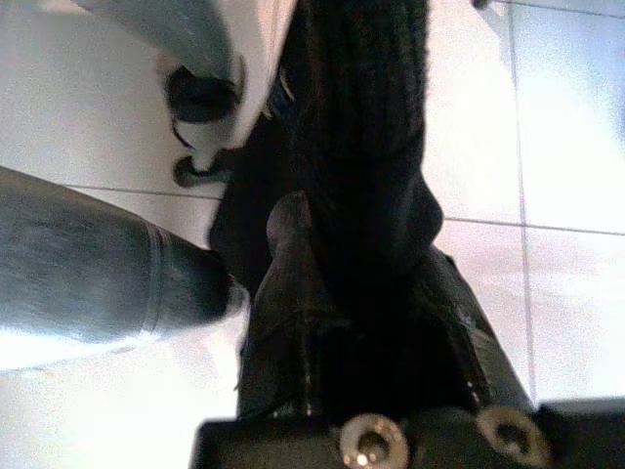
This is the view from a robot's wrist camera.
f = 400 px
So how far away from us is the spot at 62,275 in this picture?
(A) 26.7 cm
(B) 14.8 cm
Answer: B
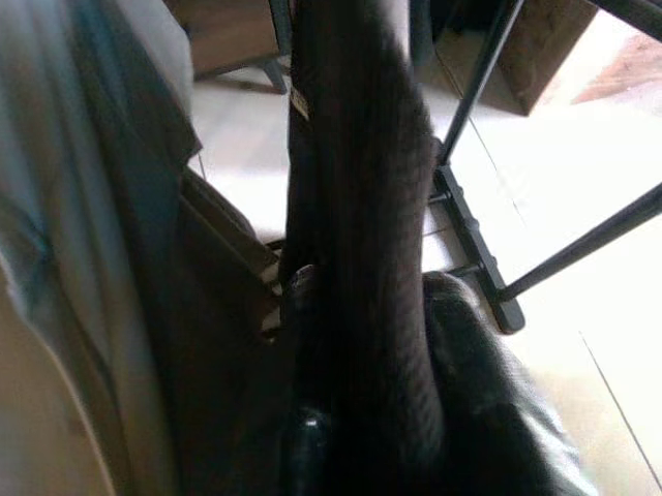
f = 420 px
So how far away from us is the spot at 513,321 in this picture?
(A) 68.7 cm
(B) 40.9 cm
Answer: A
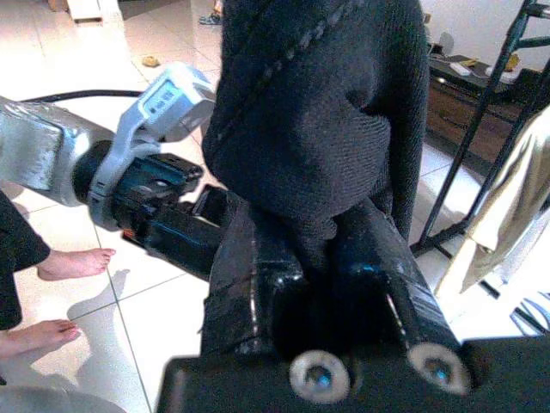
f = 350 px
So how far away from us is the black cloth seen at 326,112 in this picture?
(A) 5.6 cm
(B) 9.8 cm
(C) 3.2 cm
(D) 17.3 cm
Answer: A
